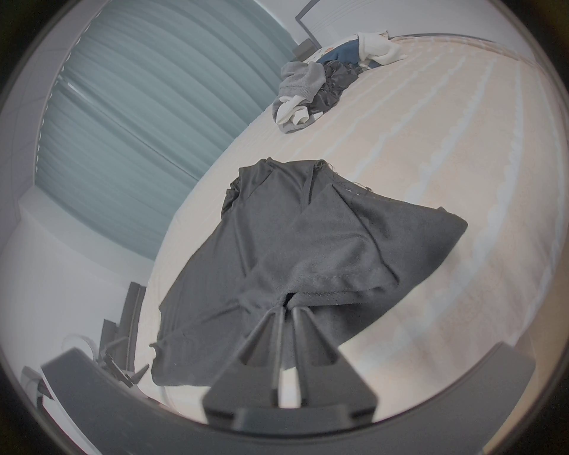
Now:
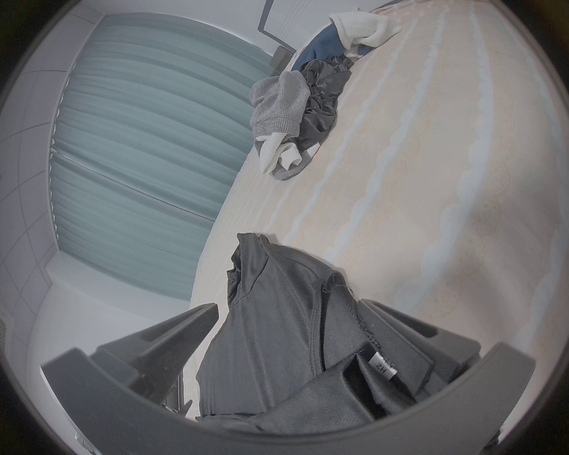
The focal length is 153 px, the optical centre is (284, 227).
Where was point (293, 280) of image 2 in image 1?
[293, 170]
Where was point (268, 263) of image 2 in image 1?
[271, 174]
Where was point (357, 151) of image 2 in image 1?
[345, 116]
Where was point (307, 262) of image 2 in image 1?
[304, 161]
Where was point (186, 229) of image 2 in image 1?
[168, 183]
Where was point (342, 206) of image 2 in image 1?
[330, 139]
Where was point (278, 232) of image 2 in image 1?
[281, 158]
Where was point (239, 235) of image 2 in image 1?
[241, 169]
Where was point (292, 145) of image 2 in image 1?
[305, 108]
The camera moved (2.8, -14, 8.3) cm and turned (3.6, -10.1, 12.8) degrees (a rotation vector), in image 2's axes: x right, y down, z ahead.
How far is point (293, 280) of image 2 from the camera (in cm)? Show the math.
Match in image 1: (293, 170)
Lens distortion: small
With the camera's turn undone = (293, 170) rotated by (-3.6, 10.1, -12.8) degrees = (308, 176)
Parallax in y = 176 − 280 = -104 px
Pixels from centre = 176 − 227 = -51 px
Depth = (focal length × move down − pixels from centre × move ahead) ÷ parallax = (153 × (-14) − (-51) × 8.3) ÷ (-104) = (-2142 − (-423.3)) ÷ (-104) = -1718.7 ÷ (-104) = 16.5 cm
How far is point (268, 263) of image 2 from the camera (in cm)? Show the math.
Match in image 1: (271, 174)
Lens distortion: small
With the camera's turn undone = (271, 174) rotated by (-3.6, 10.1, -12.8) degrees = (288, 186)
Parallax in y = 186 − 263 = -77 px
Pixels from centre = 186 − 227 = -41 px
Depth = (focal length × move down − pixels from centre × move ahead) ÷ parallax = (153 × (-14) − (-41) × 8.3) ÷ (-77) = (-2142 − (-340.3)) ÷ (-77) = -1801.7 ÷ (-77) = 23.4 cm
